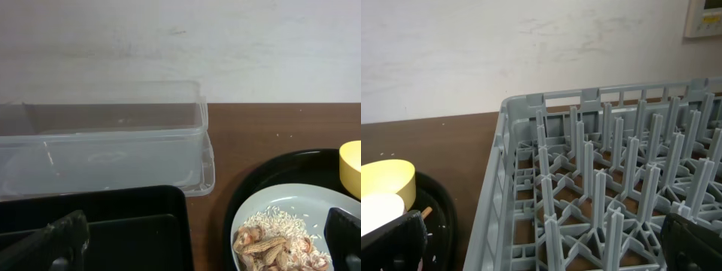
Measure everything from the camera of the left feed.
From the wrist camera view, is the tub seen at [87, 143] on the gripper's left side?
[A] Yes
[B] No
A
